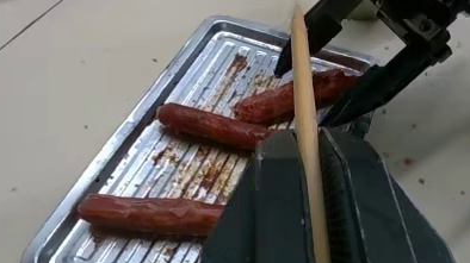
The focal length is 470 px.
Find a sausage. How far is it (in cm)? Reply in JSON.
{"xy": [169, 215], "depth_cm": 22.4}
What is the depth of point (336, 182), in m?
0.07
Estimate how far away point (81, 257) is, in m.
0.22
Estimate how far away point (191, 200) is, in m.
0.23
